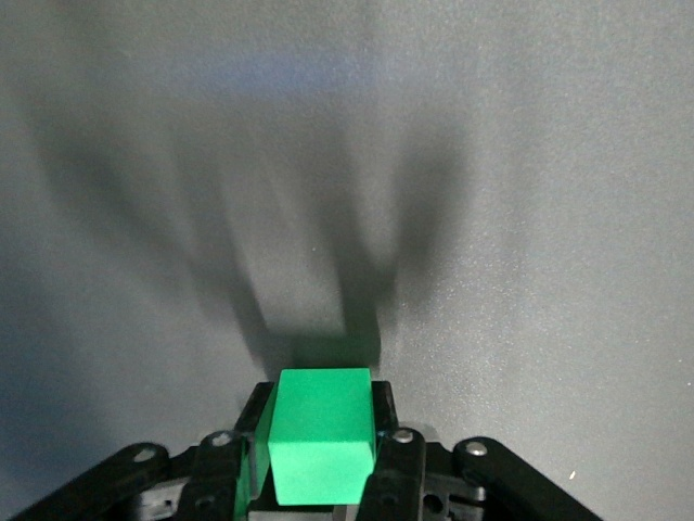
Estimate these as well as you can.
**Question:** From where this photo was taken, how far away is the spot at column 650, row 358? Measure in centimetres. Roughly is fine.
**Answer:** 15 centimeters

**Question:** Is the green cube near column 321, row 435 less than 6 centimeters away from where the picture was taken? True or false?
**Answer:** false

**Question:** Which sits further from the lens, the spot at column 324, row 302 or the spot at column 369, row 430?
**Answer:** the spot at column 324, row 302

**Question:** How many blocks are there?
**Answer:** There is one block.

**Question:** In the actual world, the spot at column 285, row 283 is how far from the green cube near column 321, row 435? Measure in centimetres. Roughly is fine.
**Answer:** 5 centimeters

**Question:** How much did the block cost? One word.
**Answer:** Unknown

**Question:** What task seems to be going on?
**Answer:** Gripping a green block.

